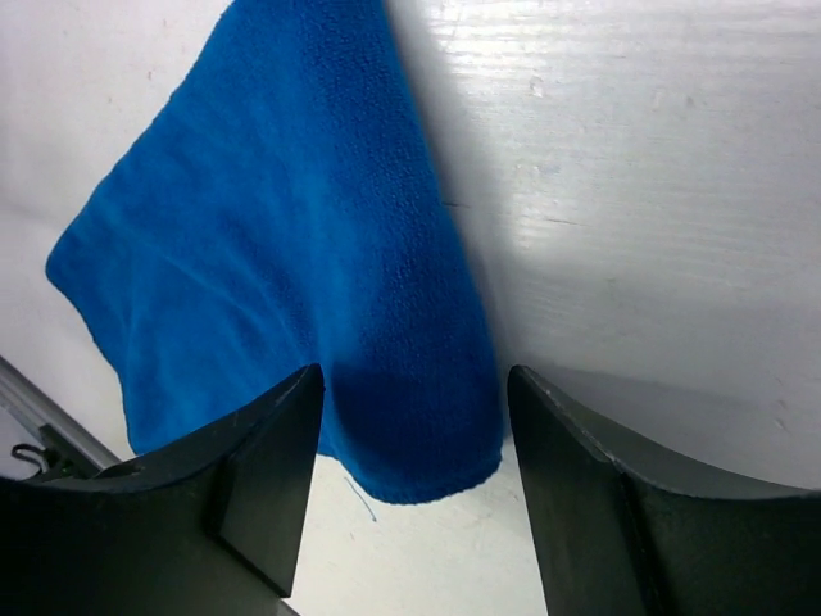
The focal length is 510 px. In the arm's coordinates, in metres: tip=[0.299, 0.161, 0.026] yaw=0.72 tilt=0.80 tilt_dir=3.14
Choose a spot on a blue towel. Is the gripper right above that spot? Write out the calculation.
Blue towel: pixel (270, 236)
Where the gripper would land: (416, 376)
Gap right in the picture ≈ -0.062 m
Gap up in the picture ≈ 0.033 m
Picture right, in the arm's axes = (cos(yaw), sin(yaw)) = (cos(0.72), sin(0.72)) = (0.752, 0.659)
Picture up, in the arm's axes = (-sin(yaw), cos(yaw)) = (-0.659, 0.752)
Move = gap right × picture right + gap up × picture up = -0.062 × (0.752, 0.659) + 0.033 × (-0.659, 0.752) = (-0.068, -0.016) m
Goal = tip + move = (0.299, 0.161) + (-0.068, -0.016) = (0.231, 0.145) m
Distance to move = √((-0.068)² + (-0.016)²) = 0.070 m
Lined up (within 0.02 m)? 0.070 ≥ 0.02, so no
